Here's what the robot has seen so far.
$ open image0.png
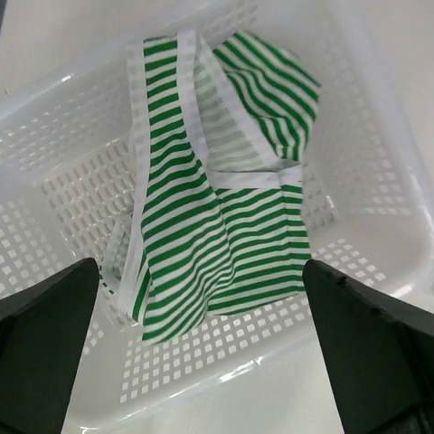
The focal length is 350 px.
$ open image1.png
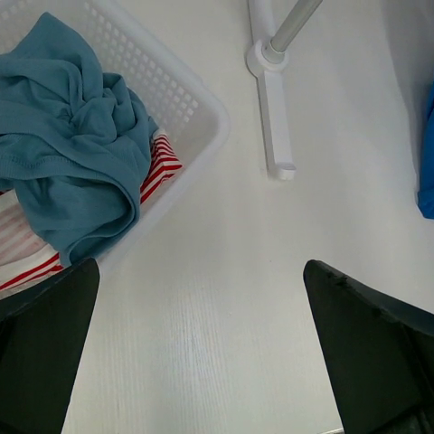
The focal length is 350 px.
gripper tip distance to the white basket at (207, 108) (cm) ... 27.2
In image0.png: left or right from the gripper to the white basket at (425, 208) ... right
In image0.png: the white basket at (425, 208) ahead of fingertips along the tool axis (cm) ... 9.6
